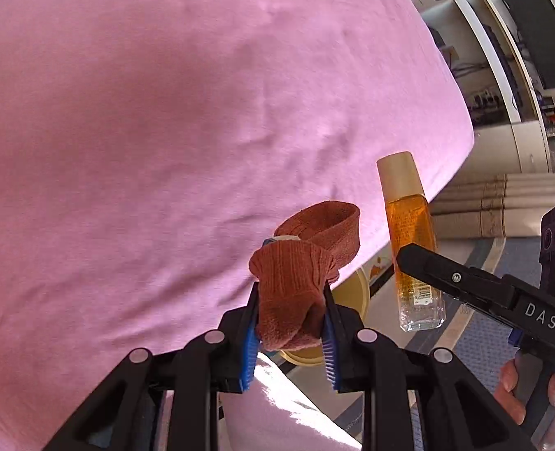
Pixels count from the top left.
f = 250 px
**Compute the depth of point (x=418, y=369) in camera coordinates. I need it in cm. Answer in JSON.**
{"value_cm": 5.9}

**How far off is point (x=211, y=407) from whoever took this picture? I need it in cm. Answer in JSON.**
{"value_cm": 4.8}

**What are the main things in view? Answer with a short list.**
Bed with a sheet, folded fabric item, bottle, black grippers, yellow container, shelving, striped rug

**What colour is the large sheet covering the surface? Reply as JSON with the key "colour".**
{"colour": "pink"}

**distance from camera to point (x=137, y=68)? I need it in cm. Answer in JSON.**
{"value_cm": 18.0}

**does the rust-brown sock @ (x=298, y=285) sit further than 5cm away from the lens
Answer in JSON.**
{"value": true}

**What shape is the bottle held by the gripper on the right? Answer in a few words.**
Tall and slim, with straight sides

